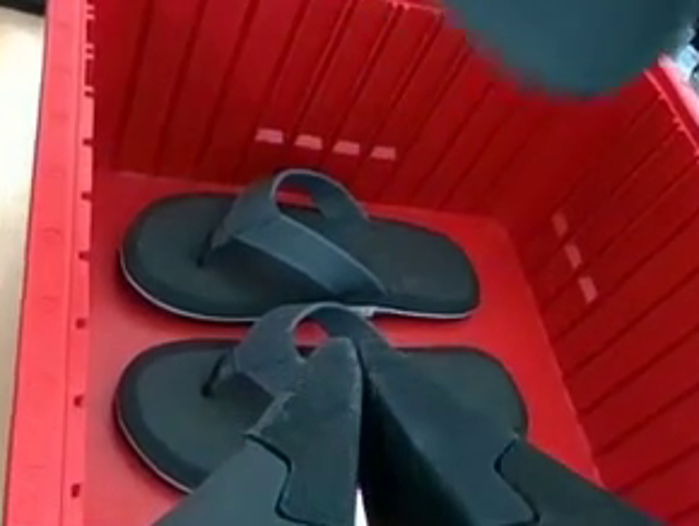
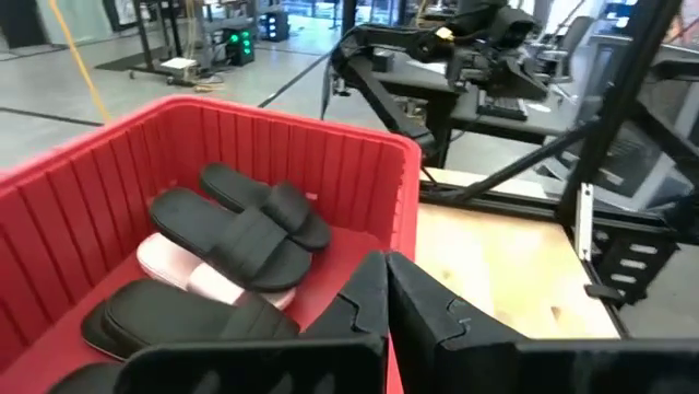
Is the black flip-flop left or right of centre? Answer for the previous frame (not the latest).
left

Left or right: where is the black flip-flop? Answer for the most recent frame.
left

